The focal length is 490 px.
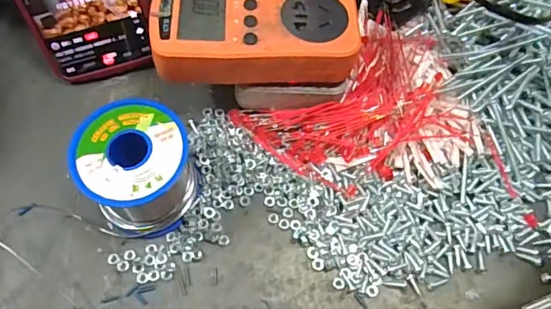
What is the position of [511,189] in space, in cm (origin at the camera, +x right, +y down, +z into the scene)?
(15.6, 2.3, 32.7)

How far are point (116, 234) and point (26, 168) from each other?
89 millimetres

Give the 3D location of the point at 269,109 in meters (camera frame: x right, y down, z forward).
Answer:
(-0.004, -0.032, 0.339)

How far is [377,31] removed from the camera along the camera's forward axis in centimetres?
35.3

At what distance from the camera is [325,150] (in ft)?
1.08

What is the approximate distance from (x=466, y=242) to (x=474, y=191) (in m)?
0.04

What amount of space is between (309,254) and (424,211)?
81 mm

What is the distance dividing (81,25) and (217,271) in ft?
0.64

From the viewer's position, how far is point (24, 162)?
34.6 cm

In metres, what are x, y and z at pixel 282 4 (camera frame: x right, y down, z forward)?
(0.005, -0.096, 0.306)

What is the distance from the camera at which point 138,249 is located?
1.019 feet

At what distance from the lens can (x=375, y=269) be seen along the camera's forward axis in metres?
0.31

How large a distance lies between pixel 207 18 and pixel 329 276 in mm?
177

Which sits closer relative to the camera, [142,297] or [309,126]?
[142,297]

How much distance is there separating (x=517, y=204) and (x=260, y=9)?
0.21 meters

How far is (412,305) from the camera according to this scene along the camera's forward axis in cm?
30.1

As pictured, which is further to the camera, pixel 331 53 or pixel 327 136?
pixel 327 136

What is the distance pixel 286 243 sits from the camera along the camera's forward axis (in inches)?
12.40

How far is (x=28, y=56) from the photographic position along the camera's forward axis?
380 millimetres

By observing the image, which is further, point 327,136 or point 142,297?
point 327,136

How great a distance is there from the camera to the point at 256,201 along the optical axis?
32.5 cm
